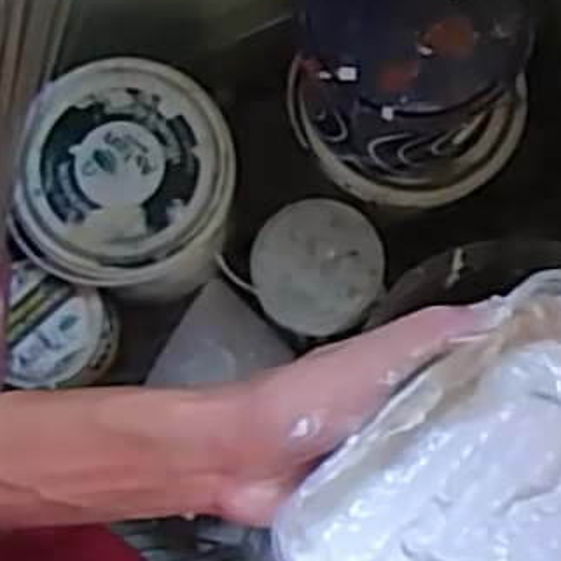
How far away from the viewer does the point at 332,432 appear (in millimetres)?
419

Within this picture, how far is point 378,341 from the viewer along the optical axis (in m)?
0.42

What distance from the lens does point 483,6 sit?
0.72 metres

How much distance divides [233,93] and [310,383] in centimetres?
70.2

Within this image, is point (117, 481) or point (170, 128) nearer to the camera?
point (117, 481)

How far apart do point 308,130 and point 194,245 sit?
126mm

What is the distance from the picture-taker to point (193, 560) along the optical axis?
0.98 metres

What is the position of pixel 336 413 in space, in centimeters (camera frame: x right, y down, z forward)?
(2.1, 4.9, 41.5)

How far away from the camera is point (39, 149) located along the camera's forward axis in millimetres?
882

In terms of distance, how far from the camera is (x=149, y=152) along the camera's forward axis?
883 mm

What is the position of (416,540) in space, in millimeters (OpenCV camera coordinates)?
(54, 103, 448)

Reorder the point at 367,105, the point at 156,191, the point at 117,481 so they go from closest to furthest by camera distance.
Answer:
1. the point at 117,481
2. the point at 367,105
3. the point at 156,191

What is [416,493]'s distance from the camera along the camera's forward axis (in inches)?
17.94

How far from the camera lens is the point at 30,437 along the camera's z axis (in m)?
0.44

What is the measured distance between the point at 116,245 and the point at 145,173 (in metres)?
0.06

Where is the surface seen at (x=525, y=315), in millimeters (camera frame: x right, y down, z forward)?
(101, 14, 464)

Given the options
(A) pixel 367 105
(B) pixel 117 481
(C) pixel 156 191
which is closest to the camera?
(B) pixel 117 481

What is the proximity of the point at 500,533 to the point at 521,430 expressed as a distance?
1.74 inches

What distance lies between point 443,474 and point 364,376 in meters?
0.07

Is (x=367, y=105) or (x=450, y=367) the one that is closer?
(x=450, y=367)

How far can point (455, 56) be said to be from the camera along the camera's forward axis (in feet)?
2.36

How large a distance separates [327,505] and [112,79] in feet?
1.73
